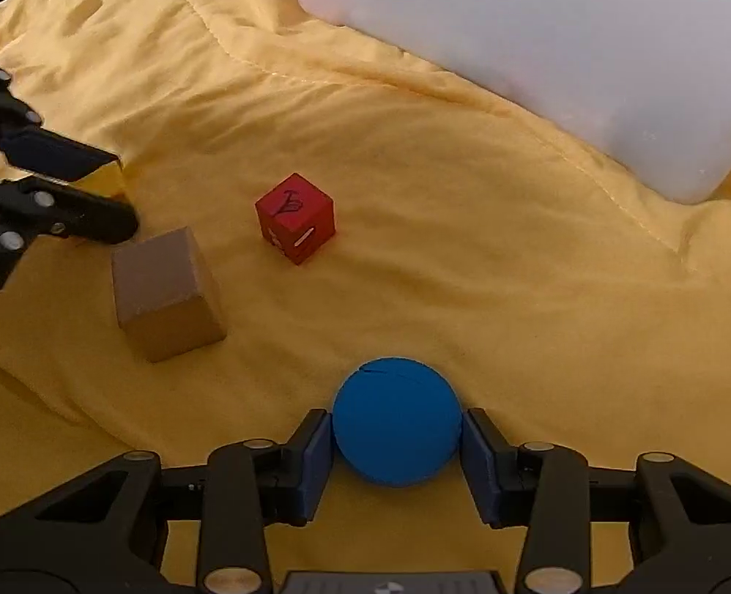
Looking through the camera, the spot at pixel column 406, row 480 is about 13.1 centimetres away.
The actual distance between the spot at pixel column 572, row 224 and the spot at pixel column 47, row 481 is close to 20.0 centimetres.
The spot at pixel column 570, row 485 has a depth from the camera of 8.1 centimetres.
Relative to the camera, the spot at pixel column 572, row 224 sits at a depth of 18.7 centimetres.
